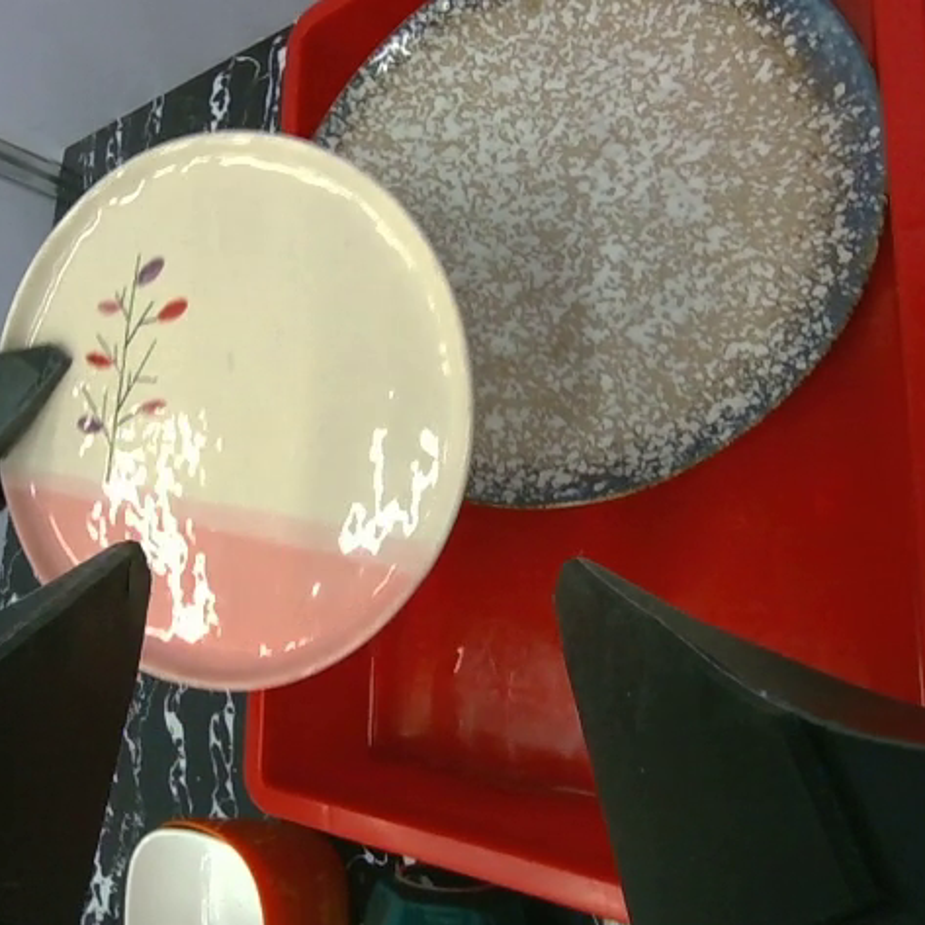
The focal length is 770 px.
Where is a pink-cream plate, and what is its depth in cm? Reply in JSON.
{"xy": [255, 419], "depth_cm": 28.7}
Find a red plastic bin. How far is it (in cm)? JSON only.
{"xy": [816, 538], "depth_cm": 29.3}
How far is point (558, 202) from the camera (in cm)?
35.8
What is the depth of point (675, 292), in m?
0.324
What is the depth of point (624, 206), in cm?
34.2
